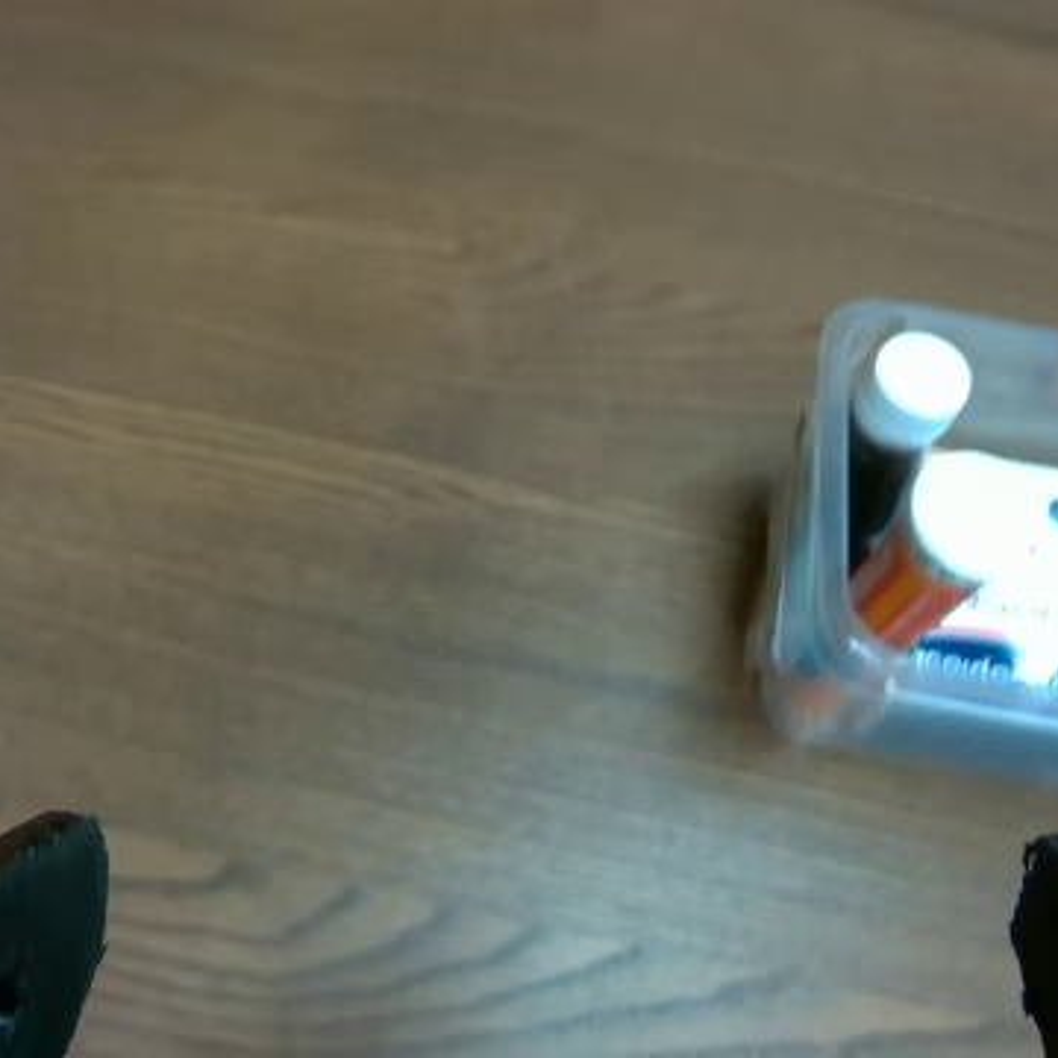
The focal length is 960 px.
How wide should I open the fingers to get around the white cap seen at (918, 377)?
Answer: 3.6 cm
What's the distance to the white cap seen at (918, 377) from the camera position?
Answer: About 28.2 cm from the camera.
